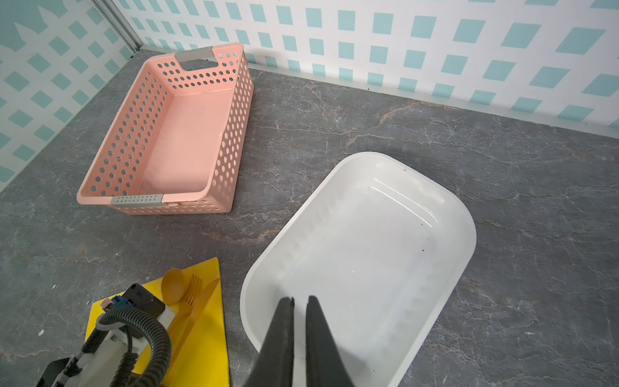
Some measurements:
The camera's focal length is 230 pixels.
Prompt: Which one is deeper in the image, the point at (344,221) or the point at (173,172)?
Response: The point at (173,172)

Prompt: Which is nearest the camera out of the point at (36,191) and the point at (378,299)?
Response: The point at (378,299)

Prompt: Estimate the camera's range to the point at (536,283). Round it.
Response: 27 centimetres

Prompt: What's the depth of the point at (123,164) in this frame? Round it.
Response: 38 centimetres

